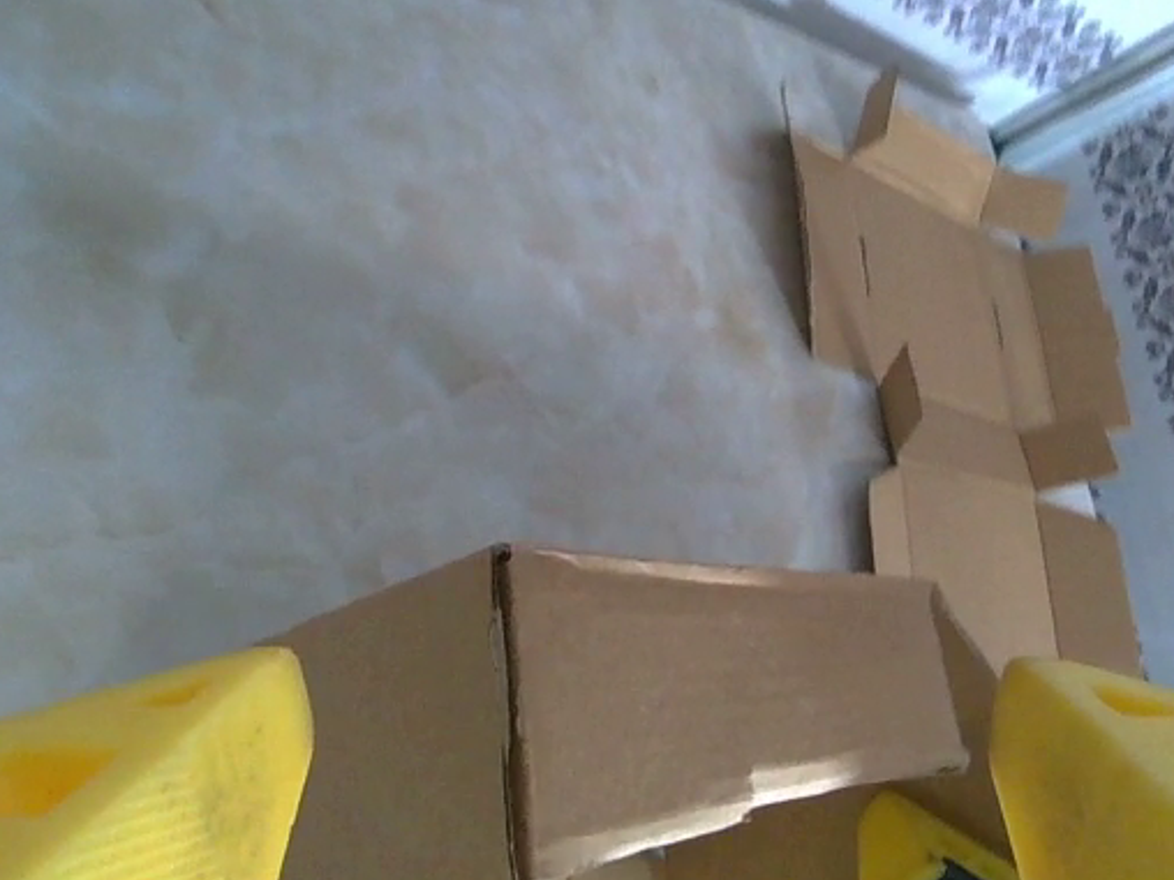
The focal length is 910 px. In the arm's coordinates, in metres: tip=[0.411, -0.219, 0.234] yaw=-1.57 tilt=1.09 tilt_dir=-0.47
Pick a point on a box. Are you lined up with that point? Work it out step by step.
Box: at (537, 717)
Spot straight below the gripper: (125, 761)
Offset right in the image ≈ 0.018 m
Offset up in the image ≈ 0.002 m
Image right, in the arm's axes = (cos(yaw), sin(yaw)) = (cos(-1.57), sin(-1.57)) = (0.001, -1.000)
Image up, in the arm's axes = (-sin(yaw), cos(yaw)) = (1.000, 0.001)
Move = offset right · image right + offset up · image up = 0.018 · (0.001, -1.000) + 0.002 · (1.000, 0.001) = (0.002, -0.018) m
Goal = tip + move = (0.411, -0.219) + (0.002, -0.018) = (0.413, -0.237) m
Length of the move = √(0.002² + (-0.018)²) = 0.018 m
Lined up (within 0.02 m)? 0.018 < 0.02, so yes
